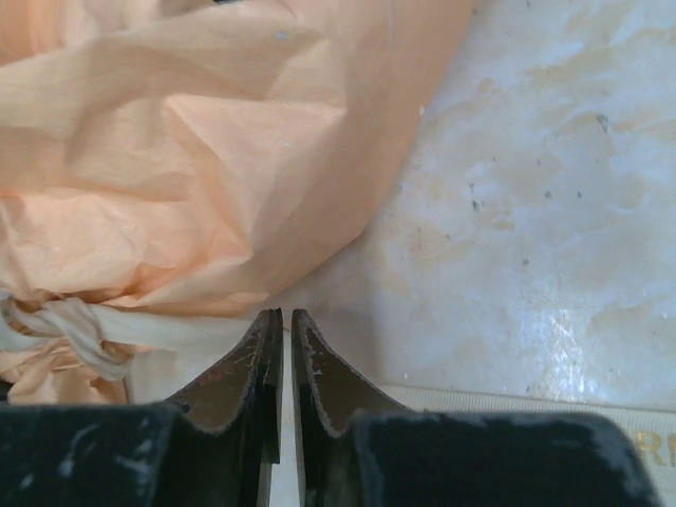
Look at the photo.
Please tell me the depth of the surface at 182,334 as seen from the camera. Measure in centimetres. 15.4 centimetres.
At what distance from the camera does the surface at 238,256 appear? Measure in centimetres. 13.6 centimetres.
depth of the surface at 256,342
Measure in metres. 0.109 metres.
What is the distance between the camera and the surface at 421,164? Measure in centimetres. 18.1 centimetres.
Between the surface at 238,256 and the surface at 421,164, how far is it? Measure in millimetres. 85 millimetres.
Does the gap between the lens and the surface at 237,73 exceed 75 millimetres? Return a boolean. True
